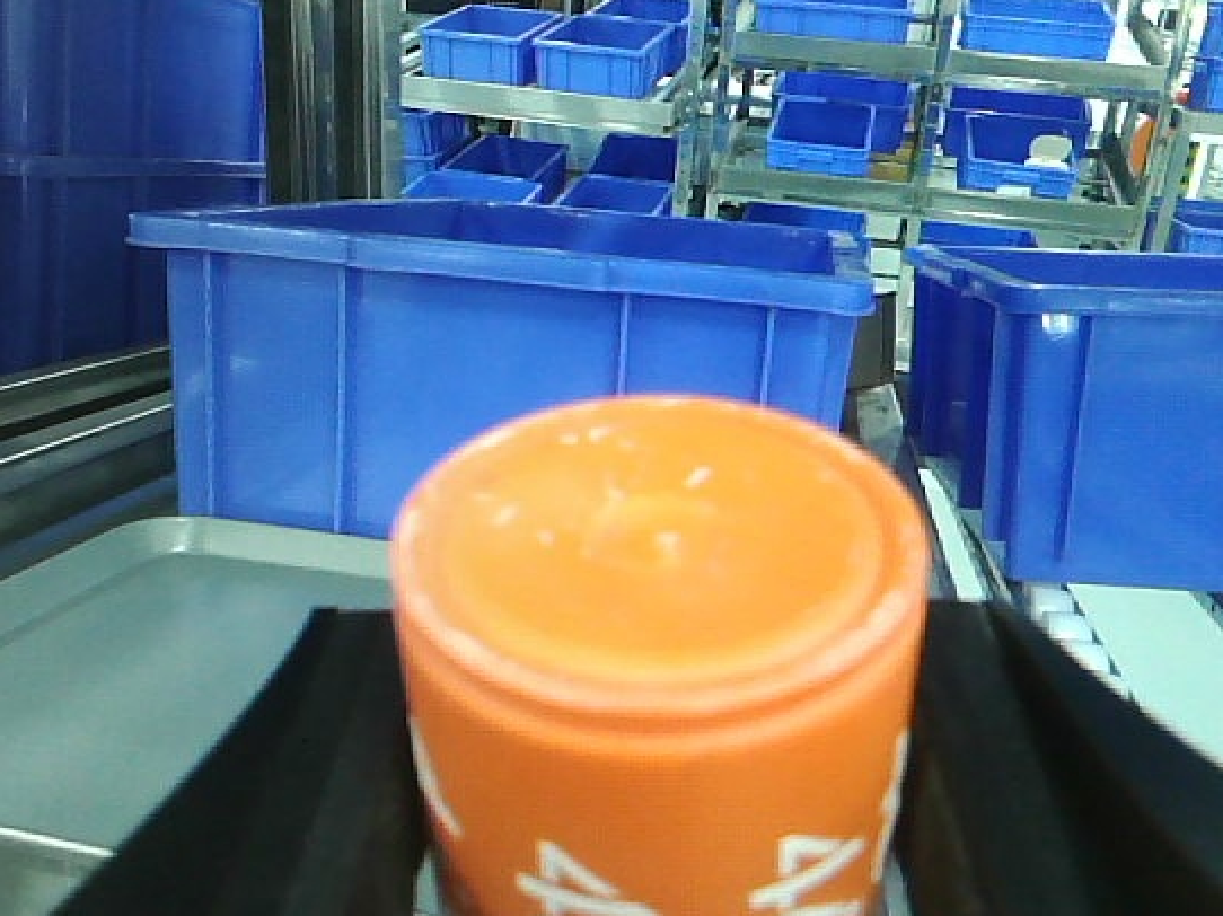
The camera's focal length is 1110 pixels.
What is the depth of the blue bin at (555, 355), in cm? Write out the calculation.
Physical span ≈ 33.8 cm
Edge pixels: (175, 381), (852, 336)
Apparent span = sqrt((852 - 175)^2 + (381 - 336)^2) = 678 px
Distance from the camera = focal length * physical span / apparent span = 1110 * 33.8 / 678 = 55.3 cm
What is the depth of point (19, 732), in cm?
40.1
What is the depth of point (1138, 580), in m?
0.642
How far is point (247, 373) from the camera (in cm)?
56.1
